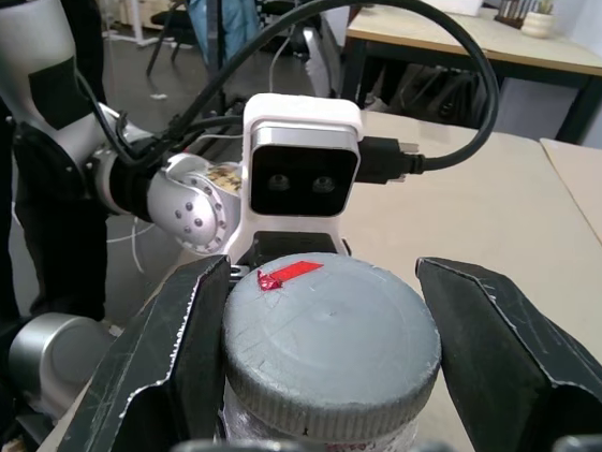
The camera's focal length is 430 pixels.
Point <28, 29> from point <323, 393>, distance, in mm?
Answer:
The Euclidean distance from point <28, 29> to point <323, 393> measures 288 mm.
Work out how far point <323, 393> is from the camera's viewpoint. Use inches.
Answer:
Relative to the camera, point <323, 393> sits at a depth of 2.8 in.
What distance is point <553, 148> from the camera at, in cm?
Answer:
The range from the camera to point <553, 148> is 64.6 cm.
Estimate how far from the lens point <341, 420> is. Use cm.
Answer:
The distance from the camera to point <341, 420> is 7.1 cm.
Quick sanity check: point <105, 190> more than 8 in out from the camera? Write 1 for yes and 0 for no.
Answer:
1
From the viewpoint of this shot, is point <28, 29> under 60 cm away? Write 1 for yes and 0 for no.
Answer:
1
